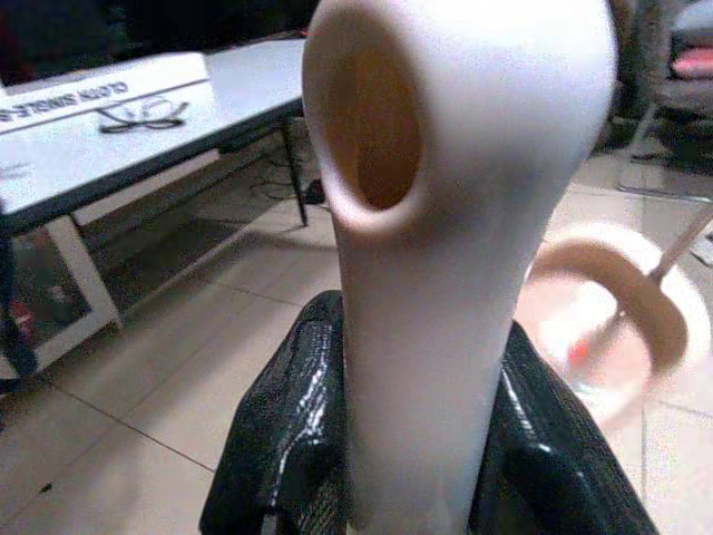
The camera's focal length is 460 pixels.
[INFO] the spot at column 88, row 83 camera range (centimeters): 80
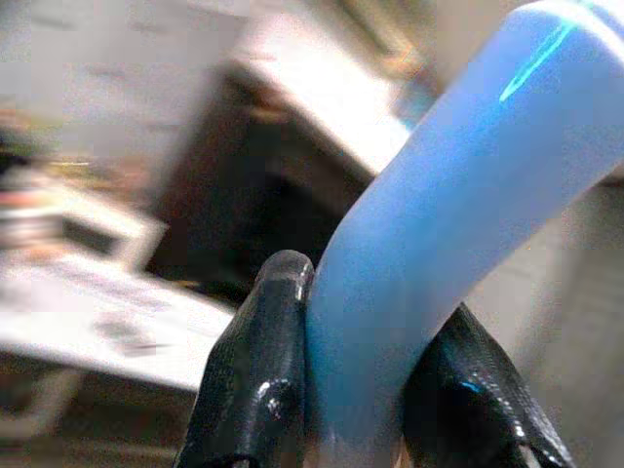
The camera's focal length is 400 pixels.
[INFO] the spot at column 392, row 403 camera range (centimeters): 7
